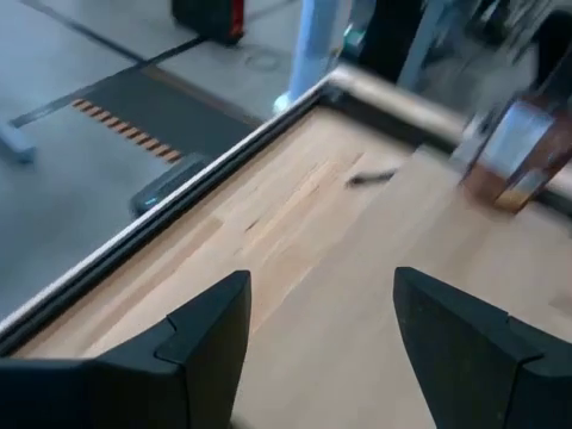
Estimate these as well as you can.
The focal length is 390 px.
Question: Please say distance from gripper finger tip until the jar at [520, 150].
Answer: about 37.4 cm

